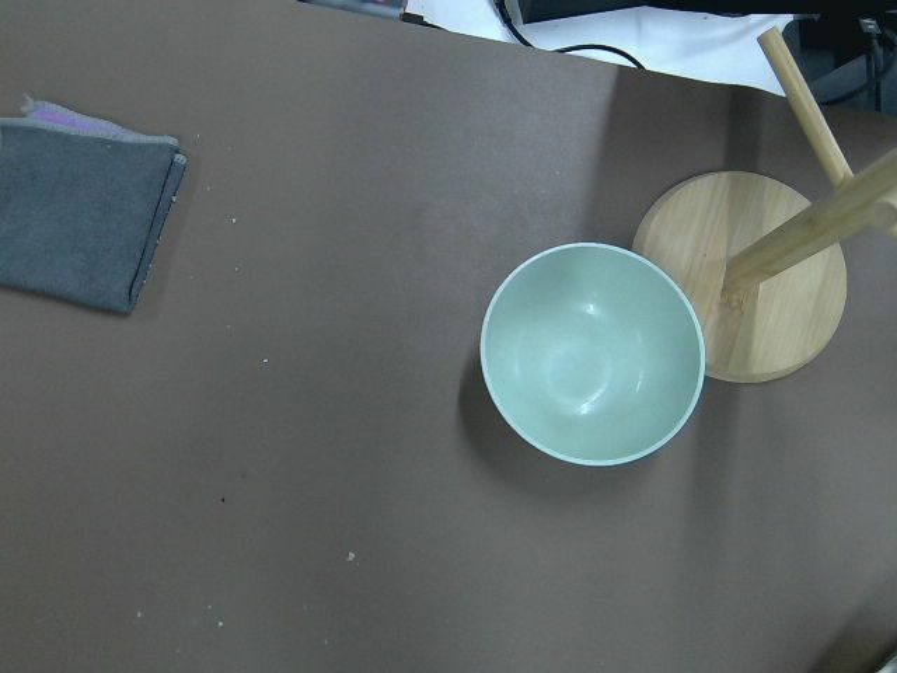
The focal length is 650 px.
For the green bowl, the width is 13.4 cm.
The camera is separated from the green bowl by 43.2 cm.
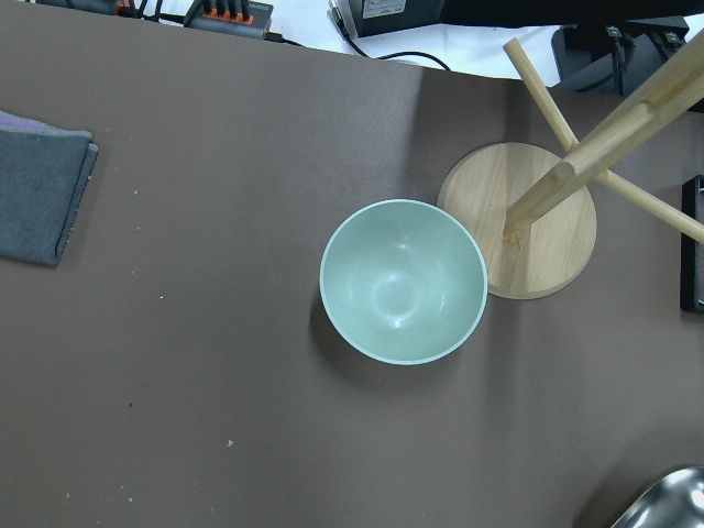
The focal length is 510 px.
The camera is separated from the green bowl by 45.3 cm.
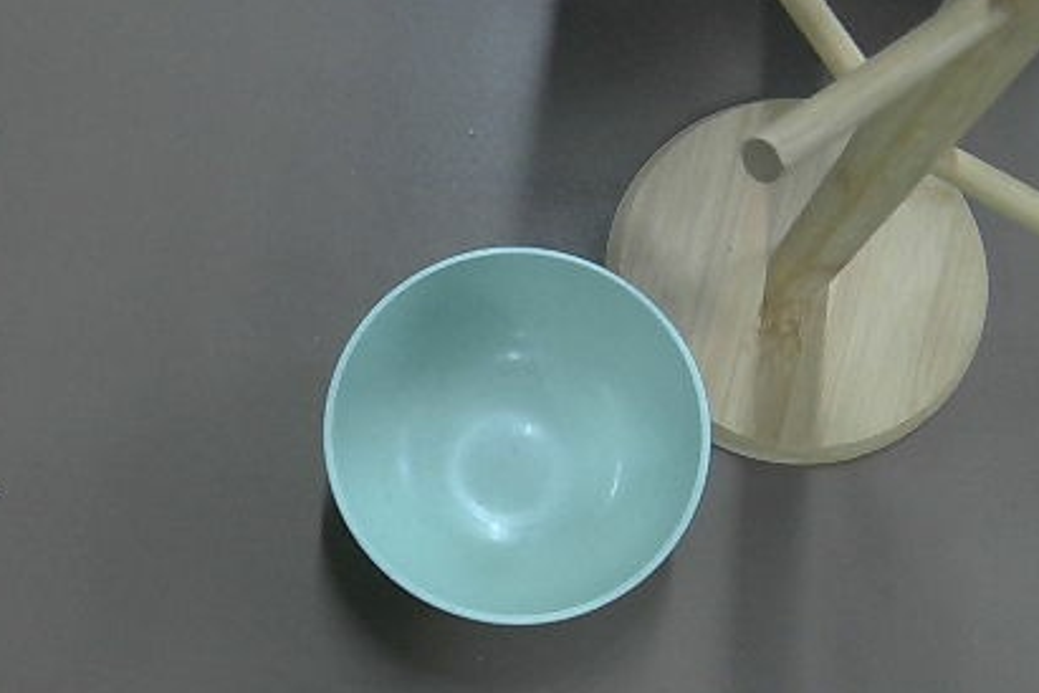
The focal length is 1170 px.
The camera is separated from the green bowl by 45.5 cm.
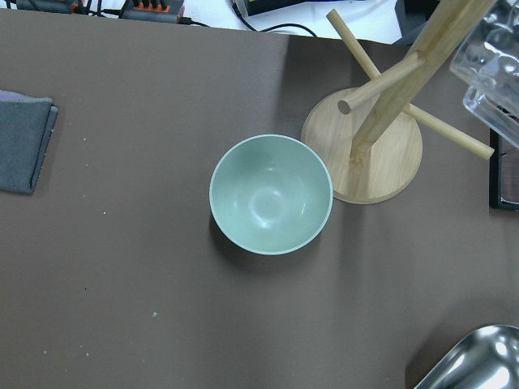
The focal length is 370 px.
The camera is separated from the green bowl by 45.6 cm.
